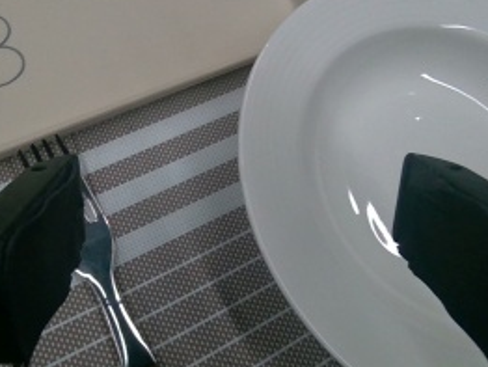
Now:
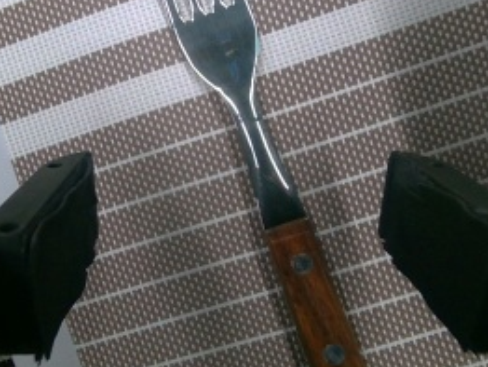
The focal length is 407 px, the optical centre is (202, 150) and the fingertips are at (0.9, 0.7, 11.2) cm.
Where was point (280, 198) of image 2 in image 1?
[139, 352]
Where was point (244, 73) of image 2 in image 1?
[105, 266]
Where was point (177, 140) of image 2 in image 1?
[61, 321]
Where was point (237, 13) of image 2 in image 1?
[99, 227]
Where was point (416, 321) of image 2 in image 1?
out of view
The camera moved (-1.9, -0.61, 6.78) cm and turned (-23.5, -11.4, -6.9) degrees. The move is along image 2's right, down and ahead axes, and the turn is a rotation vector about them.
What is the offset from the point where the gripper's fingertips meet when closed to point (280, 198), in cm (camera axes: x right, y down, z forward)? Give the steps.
Same point in image 1: (139, 352)
Lens distortion: small
Without the rotation = (139, 352) rotated by (23.5, 11.4, 6.9) degrees = (212, 166)
Parallax in x = 212 - 280 = -68 px
Pixels from centre = 212 - 202 = 10 px
Depth = (focal length × move right - pixels from centre × move ahead) / parallax = (407 × (-1.9) - 10 × 6.78) / (-68) = (-773.3 - 67.8) / (-68) = -841.1 / (-68) = 12.4 cm
Right of the camera = (x - centre x) × depth / focal length = (280 - 202) × 12.4 / 407 = 2.4 cm
Down from the camera = (y - centre y) × depth / focal length = (198 - 150) × 12.4 / 407 = 1.5 cm
Offset = (right, down, depth) - fingertips = (2.4, 1.5, 12.4) - (0.9, 0.7, 11.2) = (1.5, 0.8, 1.2) cm
Between the fingers? maybe
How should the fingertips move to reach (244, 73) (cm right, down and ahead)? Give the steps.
Same point in image 1: (105, 266)
Lens distortion: small
Without the rotation = (105, 266) rotated by (23.5, 11.4, 6.9) degrees = (187, 88)
Parallax in x = 187 - 244 = -57 px
Pixels from centre = 187 - 202 = -15 px
Depth = (focal length × move right - pixels from centre × move ahead) / parallax = (407 × (-1.9) - (-15) × 6.78) / (-57) = (-773.3 - (-101.7)) / (-57) = -671.6 / (-57) = 11.8 cm
Right of the camera = (x - centre x) × depth / focal length = (244 - 202) × 11.8 / 407 = 1.2 cm
Down from the camera = (y - centre y) × depth / focal length = (73 - 150) × 11.8 / 407 = -2.2 cm
Offset = (right, down, depth) - fingertips = (1.2, -2.2, 11.8) - (0.9, 0.7, 11.2) = (0.3, -2.9, 0.6) cm
Between the fingers? no
